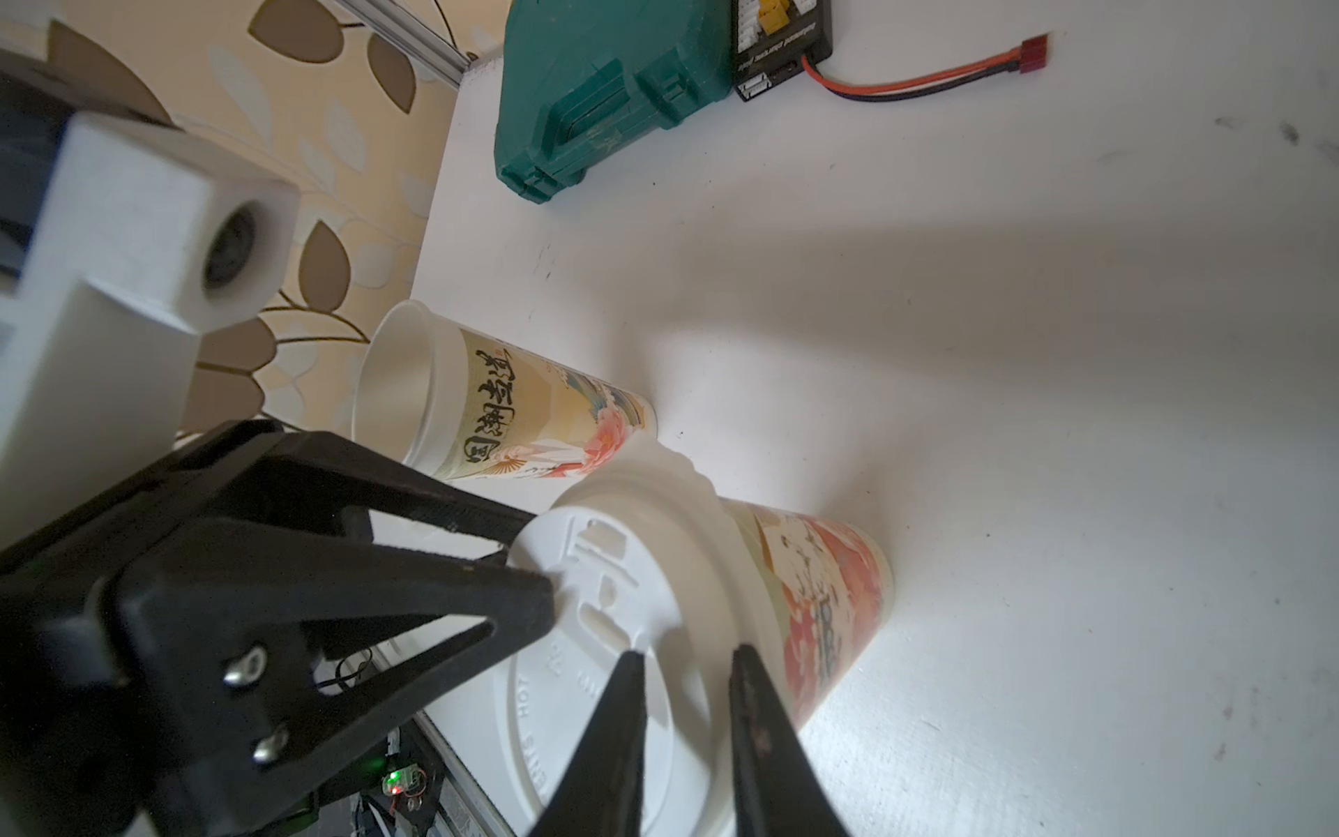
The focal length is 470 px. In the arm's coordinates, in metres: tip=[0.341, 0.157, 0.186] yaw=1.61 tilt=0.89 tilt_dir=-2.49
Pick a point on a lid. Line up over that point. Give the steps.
Lid: pixel (578, 653)
Going straight down, the gripper lands at: (701, 669)
Gap right in the image ~ -0.040 m
Gap up in the image ~ -0.003 m
Image right, in the arm's axes = (cos(yaw), sin(yaw)) = (cos(1.61), sin(1.61)) = (-0.039, 0.999)
Image up, in the arm's axes = (-sin(yaw), cos(yaw)) = (-0.999, -0.039)
Move = gap right * image right + gap up * image up = -0.040 * (-0.039, 0.999) + (-0.003) * (-0.999, -0.039) = (0.005, -0.040) m
Target = tip + move = (0.341, 0.157) + (0.005, -0.040) = (0.346, 0.117) m
Length of the move = sqrt(0.005**2 + (-0.040)**2) = 0.040 m
Lined up already (within 0.02 m)? 0.040 >= 0.02, so no
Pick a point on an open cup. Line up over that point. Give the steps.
Open cup: pixel (520, 413)
Going straight down, the gripper lands at: (701, 669)
Gap right in the image ~ -0.150 m
Gap up in the image ~ 0.080 m
Image right, in the arm's axes = (cos(yaw), sin(yaw)) = (cos(1.61), sin(1.61)) = (-0.039, 0.999)
Image up, in the arm's axes = (-sin(yaw), cos(yaw)) = (-0.999, -0.039)
Move = gap right * image right + gap up * image up = -0.150 * (-0.039, 0.999) + 0.080 * (-0.999, -0.039) = (-0.074, -0.153) m
Target = tip + move = (0.341, 0.157) + (-0.074, -0.153) = (0.267, 0.004) m
Length of the move = sqrt((-0.074)**2 + (-0.153)**2) = 0.170 m
Lined up already (within 0.02 m)? 0.170 >= 0.02, so no
